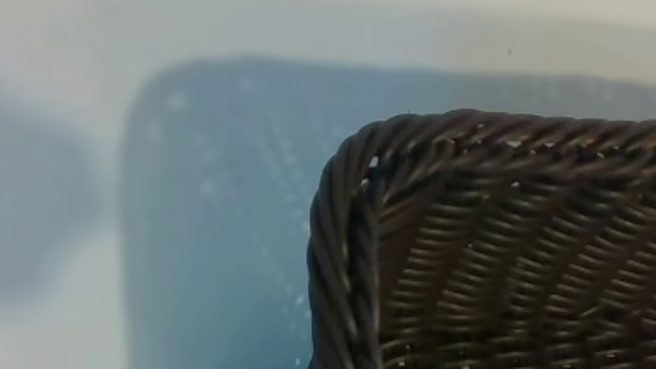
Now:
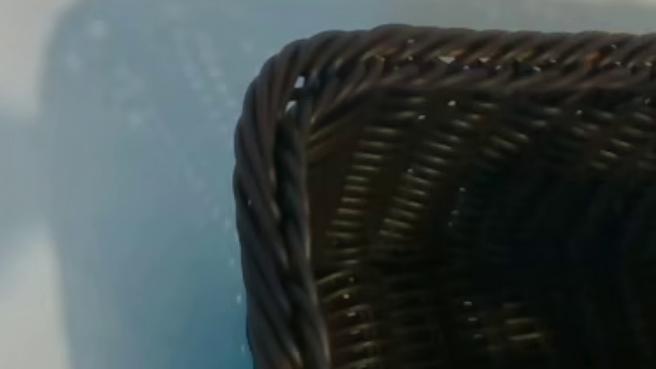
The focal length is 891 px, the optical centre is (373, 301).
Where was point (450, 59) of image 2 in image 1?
[516, 144]
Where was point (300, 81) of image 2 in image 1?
[374, 161]
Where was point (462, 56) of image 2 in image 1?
[528, 141]
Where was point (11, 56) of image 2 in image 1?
[97, 125]
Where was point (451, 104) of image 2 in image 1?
[515, 185]
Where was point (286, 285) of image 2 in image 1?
[354, 355]
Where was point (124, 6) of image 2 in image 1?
[204, 80]
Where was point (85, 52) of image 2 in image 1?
[165, 123]
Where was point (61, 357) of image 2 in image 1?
out of view
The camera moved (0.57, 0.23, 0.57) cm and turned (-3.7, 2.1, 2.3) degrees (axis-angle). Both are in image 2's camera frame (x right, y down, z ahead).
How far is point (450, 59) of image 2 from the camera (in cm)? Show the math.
Same point in image 1: (516, 144)
Lens distortion: small
Corrected for the turn = (516, 144) rotated by (3.7, -2.1, -2.3) degrees = (477, 80)
Parallax in x = 477 − 450 = 27 px
Pixels from centre = 477 − 373 = 104 px
Depth = (focal length × move right − pixels from centre × move ahead) ÷ parallax = (891 × 0.57 − 104 × 0.57) ÷ 27 = (507.87 − 59.28) ÷ 27 = 448.59 ÷ 27 = 16.6 cm
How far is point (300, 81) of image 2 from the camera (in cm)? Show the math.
Same point in image 1: (374, 161)
Lens distortion: small
Corrected for the turn = (374, 161) rotated by (3.7, -2.1, -2.3) degrees = (334, 102)
Parallax in x = 334 − 300 = 34 px
Pixels from centre = 334 − 373 = -39 px
Depth = (focal length × move right − pixels from centre × move ahead) ÷ parallax = (891 × 0.57 − (-39) × 0.57) ÷ 34 = (507.87 − (-22.23)) ÷ 34 = 530.1 ÷ 34 = 15.6 cm
